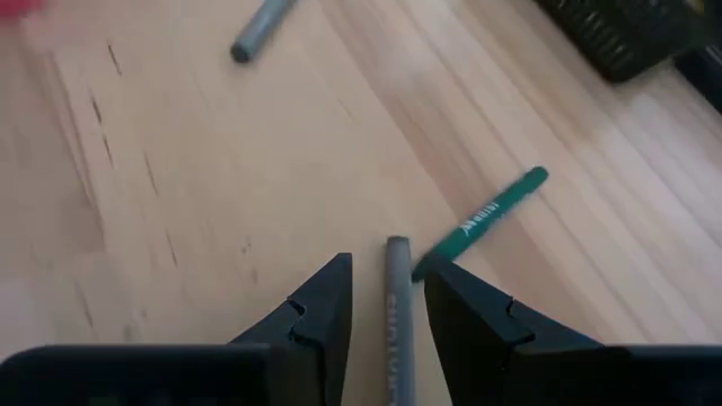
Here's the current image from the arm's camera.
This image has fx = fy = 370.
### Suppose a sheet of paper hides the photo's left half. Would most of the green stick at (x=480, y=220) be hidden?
No.

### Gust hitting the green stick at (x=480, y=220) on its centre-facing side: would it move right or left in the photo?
Right.

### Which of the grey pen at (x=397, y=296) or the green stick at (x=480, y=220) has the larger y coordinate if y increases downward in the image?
The grey pen.

